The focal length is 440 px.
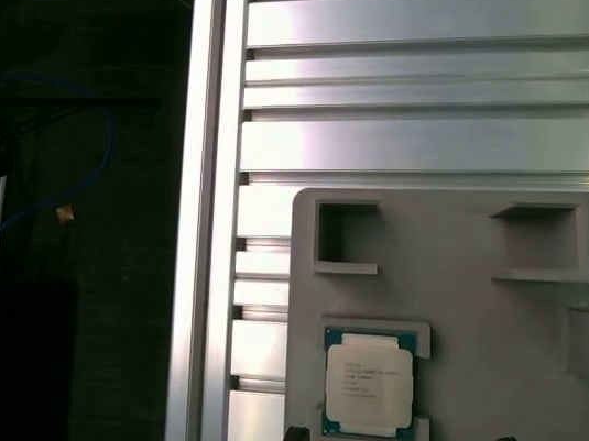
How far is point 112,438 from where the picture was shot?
1028 mm

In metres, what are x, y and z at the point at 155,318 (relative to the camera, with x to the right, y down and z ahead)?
(-0.329, 0.232, 1.039)

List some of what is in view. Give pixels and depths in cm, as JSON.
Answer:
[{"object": "cpu", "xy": [366, 383], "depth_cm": 22.3}]

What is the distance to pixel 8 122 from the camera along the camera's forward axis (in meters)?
1.10

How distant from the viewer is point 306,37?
10.13 inches

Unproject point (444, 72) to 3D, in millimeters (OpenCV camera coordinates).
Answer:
(87, -86, 249)

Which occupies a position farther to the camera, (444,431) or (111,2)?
(111,2)

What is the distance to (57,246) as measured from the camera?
42.19 inches

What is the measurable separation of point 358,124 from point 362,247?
0.235 feet

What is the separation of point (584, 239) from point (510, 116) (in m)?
0.08

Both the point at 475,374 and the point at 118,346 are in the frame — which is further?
the point at 118,346

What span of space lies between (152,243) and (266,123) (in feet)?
2.84

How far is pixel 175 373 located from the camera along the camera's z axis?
25.4 cm

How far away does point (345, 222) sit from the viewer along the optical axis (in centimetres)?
24.3

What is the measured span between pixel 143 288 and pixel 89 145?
38.2 centimetres

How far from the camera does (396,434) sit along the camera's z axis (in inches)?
8.81

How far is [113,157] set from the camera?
1072 mm

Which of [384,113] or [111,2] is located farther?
[111,2]
